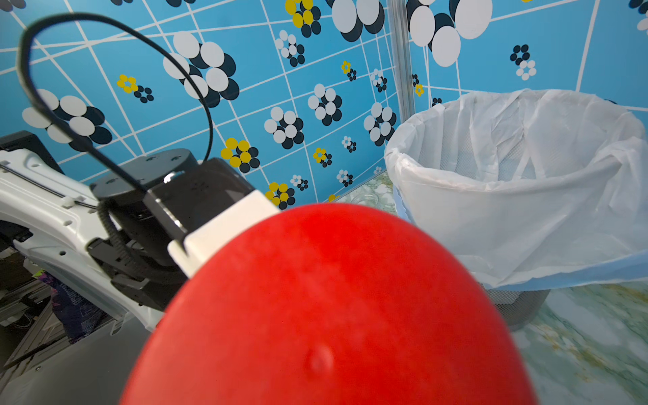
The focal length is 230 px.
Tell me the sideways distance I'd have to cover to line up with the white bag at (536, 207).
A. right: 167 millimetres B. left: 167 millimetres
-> A
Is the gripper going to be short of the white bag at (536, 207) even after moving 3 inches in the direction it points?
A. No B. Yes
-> B
